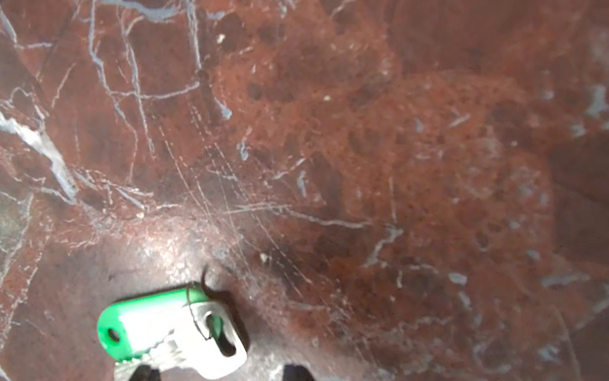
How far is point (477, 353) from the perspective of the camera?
113 millimetres

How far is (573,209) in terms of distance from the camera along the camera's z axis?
0.107 metres

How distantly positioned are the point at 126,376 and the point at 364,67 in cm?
12.7

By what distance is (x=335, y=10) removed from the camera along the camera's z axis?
0.103m

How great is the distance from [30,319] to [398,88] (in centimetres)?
15.7

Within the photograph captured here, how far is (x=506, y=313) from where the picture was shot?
0.366ft

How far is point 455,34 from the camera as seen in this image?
10.3 centimetres

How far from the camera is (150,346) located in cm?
11.7

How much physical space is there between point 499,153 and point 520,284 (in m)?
0.033

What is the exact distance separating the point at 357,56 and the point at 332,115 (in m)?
0.016

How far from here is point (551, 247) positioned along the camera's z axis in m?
0.109

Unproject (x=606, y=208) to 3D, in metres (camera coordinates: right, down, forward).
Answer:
(0.071, 0.004, 0.107)

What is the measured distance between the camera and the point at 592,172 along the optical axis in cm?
10.6

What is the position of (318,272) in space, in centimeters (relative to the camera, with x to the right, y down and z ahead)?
(0.3, 2.3, 11.3)

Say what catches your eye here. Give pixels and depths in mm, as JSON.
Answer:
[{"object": "green tag", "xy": [143, 324], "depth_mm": 116}, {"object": "key", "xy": [209, 345], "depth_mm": 114}]
